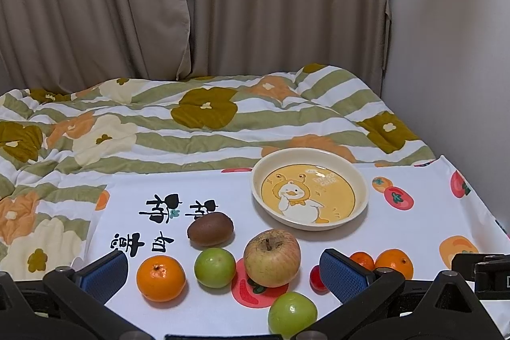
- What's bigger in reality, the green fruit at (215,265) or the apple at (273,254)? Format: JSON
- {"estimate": "apple"}
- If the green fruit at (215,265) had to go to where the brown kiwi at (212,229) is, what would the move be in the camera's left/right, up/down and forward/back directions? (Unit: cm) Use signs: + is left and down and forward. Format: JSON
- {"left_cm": 0.5, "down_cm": -3.5, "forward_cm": 6.1}
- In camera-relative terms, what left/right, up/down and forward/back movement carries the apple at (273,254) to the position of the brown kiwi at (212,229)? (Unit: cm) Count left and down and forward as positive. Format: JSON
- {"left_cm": 7.1, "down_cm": -1.9, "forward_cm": 7.7}
